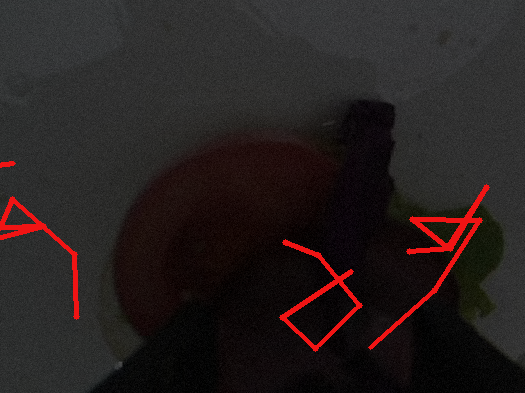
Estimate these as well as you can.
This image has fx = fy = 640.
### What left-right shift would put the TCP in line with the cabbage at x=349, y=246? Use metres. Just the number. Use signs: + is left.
-0.008

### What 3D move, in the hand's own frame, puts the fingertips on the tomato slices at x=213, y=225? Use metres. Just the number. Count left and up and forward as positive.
(+0.023, +0.013, +0.028)

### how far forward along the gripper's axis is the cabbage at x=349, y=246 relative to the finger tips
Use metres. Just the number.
0.023

